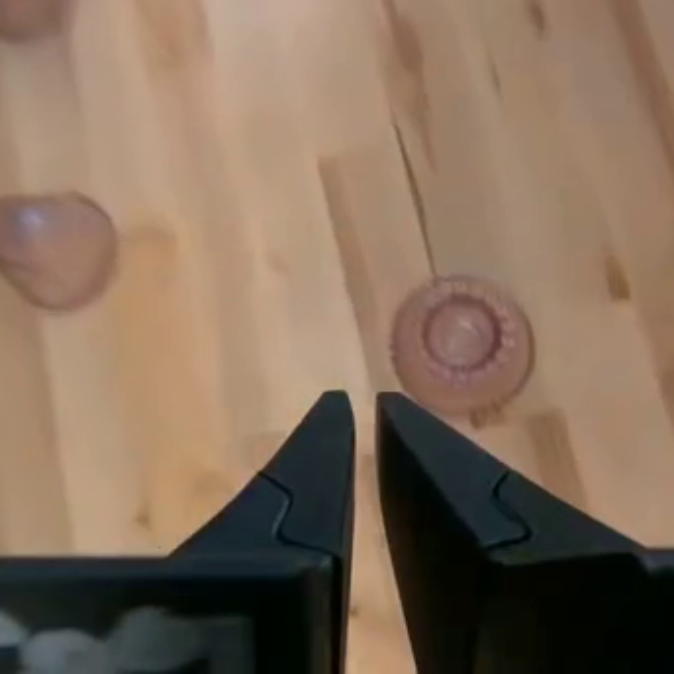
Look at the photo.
fingertip plane to the wooden board @ (637, 142): 22.0 cm
L/R of the wooden board @ (637, 142) w.r.t. gripper: Right
Camera frame vertical offset sign from the gripper axis for the wooden board @ (637, 142): Up
